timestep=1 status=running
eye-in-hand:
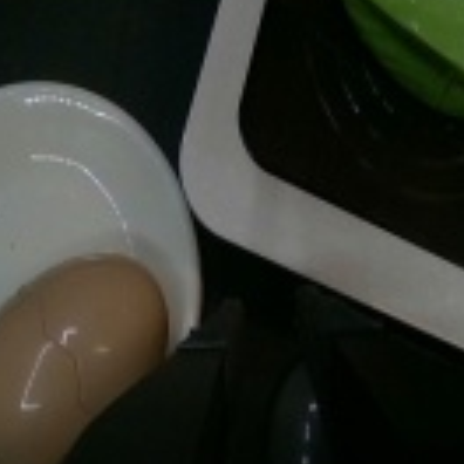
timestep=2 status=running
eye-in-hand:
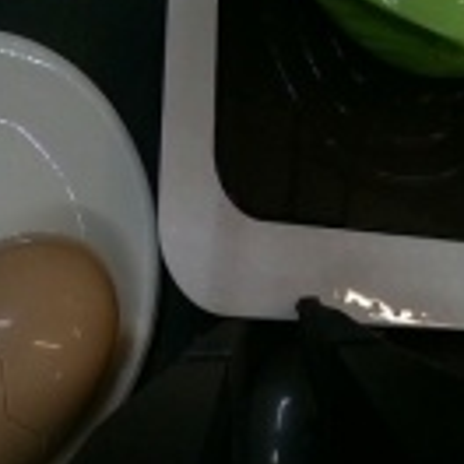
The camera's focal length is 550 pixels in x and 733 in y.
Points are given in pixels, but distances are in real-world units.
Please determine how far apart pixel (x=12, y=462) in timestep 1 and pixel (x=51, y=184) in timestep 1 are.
2.8 in

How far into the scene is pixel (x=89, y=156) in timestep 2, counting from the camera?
6.6 in

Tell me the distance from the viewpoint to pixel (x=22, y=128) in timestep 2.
6.5 in

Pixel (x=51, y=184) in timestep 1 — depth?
7.3 in

